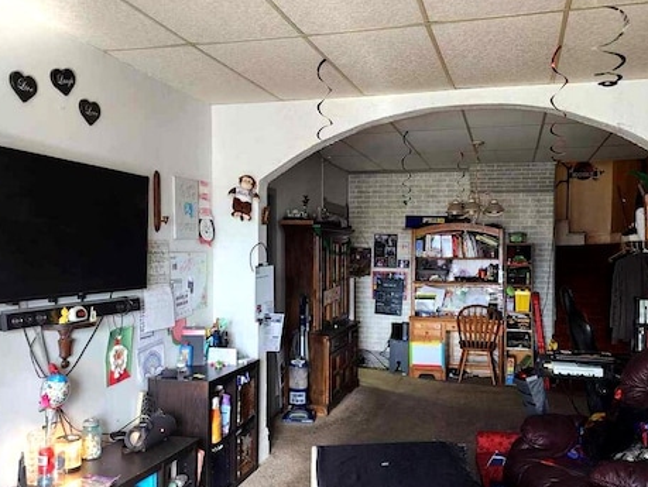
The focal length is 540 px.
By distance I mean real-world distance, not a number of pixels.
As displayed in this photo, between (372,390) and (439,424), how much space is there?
1284 mm

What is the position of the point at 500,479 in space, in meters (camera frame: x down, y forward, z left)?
(1.48, 3.28, -1.11)

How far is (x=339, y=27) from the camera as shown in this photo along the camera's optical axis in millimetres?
2499

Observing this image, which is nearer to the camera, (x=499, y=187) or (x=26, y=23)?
(x=26, y=23)

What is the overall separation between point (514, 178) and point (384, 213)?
5.55 feet

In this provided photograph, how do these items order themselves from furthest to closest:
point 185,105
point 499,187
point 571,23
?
1. point 499,187
2. point 185,105
3. point 571,23

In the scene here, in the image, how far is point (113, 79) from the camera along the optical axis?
3018 millimetres

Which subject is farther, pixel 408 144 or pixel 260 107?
pixel 408 144

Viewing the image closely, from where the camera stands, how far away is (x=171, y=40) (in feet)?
8.96

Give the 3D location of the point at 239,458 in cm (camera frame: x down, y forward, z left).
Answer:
(140, 352, 55)

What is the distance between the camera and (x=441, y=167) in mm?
6608

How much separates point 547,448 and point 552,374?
851 mm

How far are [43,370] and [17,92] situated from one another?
47.9 inches

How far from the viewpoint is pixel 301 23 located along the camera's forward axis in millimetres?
2464

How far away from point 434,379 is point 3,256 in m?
5.07

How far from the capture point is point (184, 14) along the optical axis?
2.43m

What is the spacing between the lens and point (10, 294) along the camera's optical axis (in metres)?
2.31

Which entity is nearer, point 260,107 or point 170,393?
point 170,393

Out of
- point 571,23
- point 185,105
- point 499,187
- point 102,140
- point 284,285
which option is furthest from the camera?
point 499,187

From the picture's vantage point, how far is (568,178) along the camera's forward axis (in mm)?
6428

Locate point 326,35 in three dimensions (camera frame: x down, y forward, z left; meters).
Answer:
(-0.96, 2.60, -0.02)

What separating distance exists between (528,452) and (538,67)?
6.98ft

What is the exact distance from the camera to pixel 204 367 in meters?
3.48
